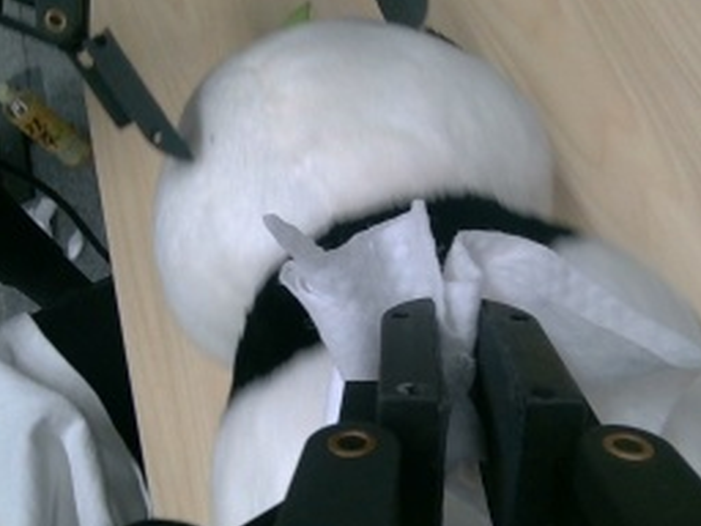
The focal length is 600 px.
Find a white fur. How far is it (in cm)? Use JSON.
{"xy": [351, 119], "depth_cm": 16.1}
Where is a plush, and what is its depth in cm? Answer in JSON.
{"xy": [357, 201], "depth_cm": 15.4}
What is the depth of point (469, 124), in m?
0.170
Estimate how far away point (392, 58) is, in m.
0.171
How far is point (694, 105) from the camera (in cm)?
26.2
